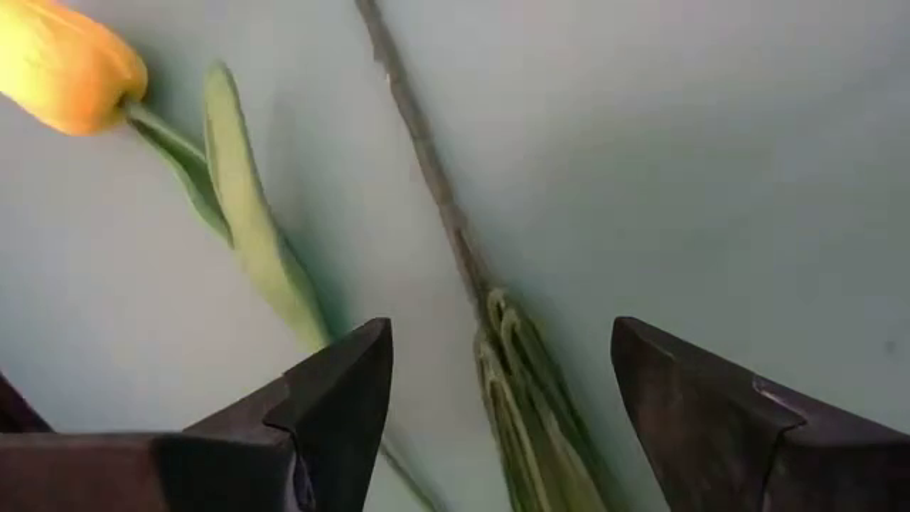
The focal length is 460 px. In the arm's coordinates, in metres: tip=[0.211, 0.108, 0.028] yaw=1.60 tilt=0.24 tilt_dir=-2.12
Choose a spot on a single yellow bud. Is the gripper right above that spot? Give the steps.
Single yellow bud: at (64, 64)
Going straight down, the gripper lands at: (516, 292)
Error right in the image ≈ -0.128 m
Error up in the image ≈ 0.070 m
Image right, in the arm's axes = (cos(yaw), sin(yaw)) = (cos(1.60), sin(1.60)) = (-0.029, 1.000)
Image up, in the arm's axes = (-sin(yaw), cos(yaw)) = (-1.000, -0.029)
Move = error right × image right + error up × image up = -0.128 × (-0.029, 1.000) + 0.070 × (-1.000, -0.029) = (-0.066, -0.130) m
Goal = tip + move = (0.211, 0.108) + (-0.066, -0.130) = (0.145, -0.022) m
Length of the move = √((-0.066)² + (-0.130)²) = 0.146 m
Lined up (within 0.02 m)? 0.146 ≥ 0.02, so no
